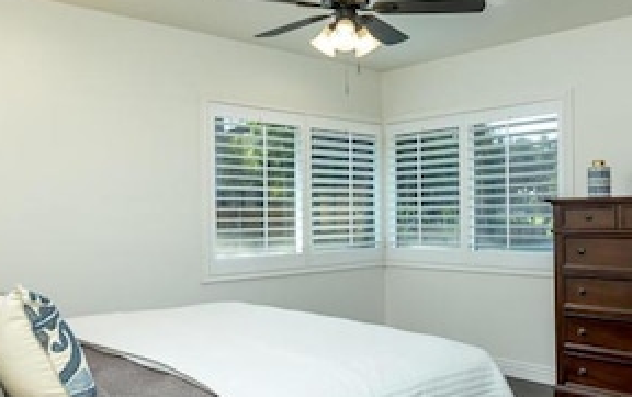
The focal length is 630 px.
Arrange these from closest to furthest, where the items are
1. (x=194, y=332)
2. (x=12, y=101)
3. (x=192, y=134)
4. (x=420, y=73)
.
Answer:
(x=194, y=332)
(x=12, y=101)
(x=192, y=134)
(x=420, y=73)

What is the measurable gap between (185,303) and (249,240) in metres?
0.68

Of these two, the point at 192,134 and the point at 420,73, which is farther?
the point at 420,73

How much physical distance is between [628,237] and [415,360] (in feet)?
6.47

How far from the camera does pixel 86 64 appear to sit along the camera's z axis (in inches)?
162

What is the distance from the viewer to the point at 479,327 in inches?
194

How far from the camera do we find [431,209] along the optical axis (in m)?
5.31

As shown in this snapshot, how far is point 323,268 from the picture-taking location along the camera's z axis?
17.1ft

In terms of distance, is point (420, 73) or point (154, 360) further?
point (420, 73)

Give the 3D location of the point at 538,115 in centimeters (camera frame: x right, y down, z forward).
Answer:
(167, -62, 457)

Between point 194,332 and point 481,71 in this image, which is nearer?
point 194,332

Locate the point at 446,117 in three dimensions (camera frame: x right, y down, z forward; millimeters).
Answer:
(1101, -670, 5164)

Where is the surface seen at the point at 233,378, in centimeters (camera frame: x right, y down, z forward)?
(-25, 57, 200)

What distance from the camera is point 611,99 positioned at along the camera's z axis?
13.6 feet

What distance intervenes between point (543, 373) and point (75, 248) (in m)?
3.34

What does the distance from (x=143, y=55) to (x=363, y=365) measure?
117 inches

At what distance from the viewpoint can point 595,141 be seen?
13.9 ft

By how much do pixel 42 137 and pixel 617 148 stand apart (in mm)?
3670

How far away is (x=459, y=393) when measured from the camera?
221cm

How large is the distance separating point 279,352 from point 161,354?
1.41 feet

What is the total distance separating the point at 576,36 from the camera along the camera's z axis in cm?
433

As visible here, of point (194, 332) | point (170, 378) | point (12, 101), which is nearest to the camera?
point (170, 378)

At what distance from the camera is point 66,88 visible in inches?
159
